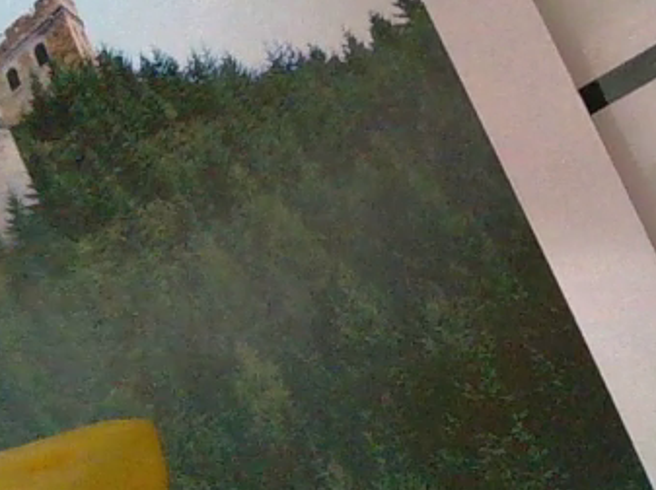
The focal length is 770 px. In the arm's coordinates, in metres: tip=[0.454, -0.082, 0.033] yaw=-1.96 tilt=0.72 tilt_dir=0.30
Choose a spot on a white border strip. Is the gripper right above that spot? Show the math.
White border strip: pixel (565, 181)
Where the gripper would land: (511, 421)
Gap right in the image ≈ 0.010 m
Gap up in the image ≈ 0.033 m
Image right, in the arm's axes = (cos(yaw), sin(yaw)) = (cos(-1.96), sin(-1.96)) = (-0.379, -0.925)
Image up, in the arm's axes = (-sin(yaw), cos(yaw)) = (0.925, -0.379)
Move = gap right * image right + gap up * image up = 0.010 * (-0.379, -0.925) + 0.033 * (0.925, -0.379) = (0.027, -0.022) m
New position = tip + move = (0.454, -0.082) + (0.027, -0.022) = (0.481, -0.104) m
Distance to move = sqrt(0.027^2 + (-0.022)^2) = 0.035 m
Lined up (within 0.02 m)? 0.035 >= 0.02, so no
